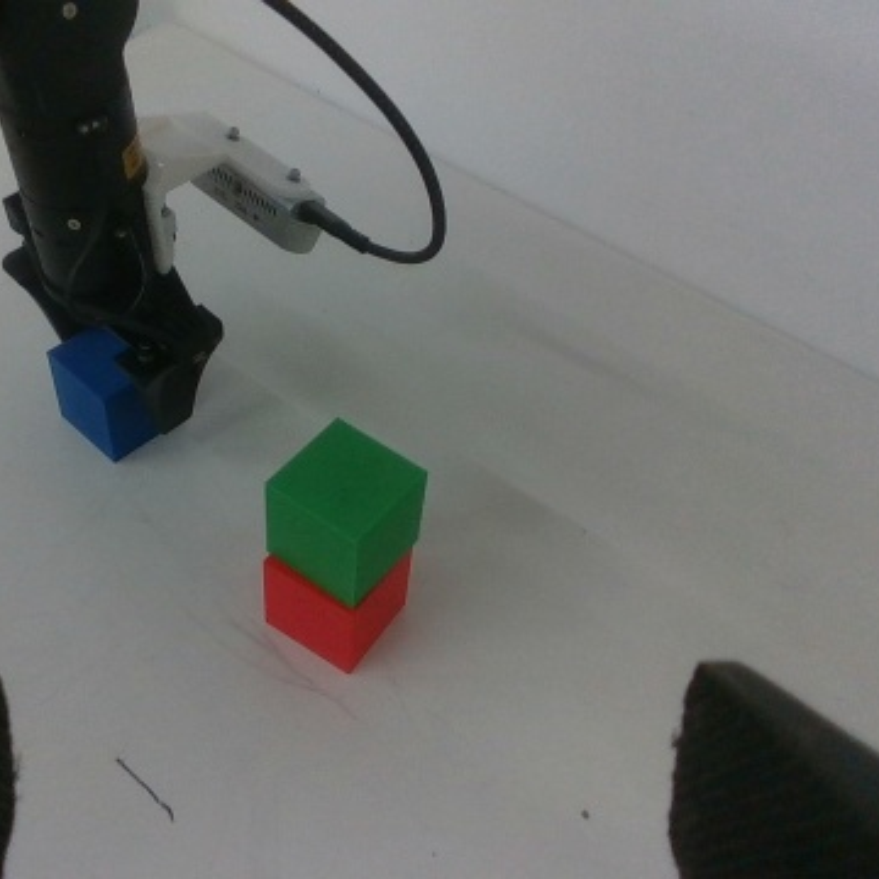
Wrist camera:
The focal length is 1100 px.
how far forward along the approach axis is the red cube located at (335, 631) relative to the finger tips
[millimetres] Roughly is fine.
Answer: roughly 337 mm
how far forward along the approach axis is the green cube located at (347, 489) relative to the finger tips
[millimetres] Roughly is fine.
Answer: roughly 326 mm
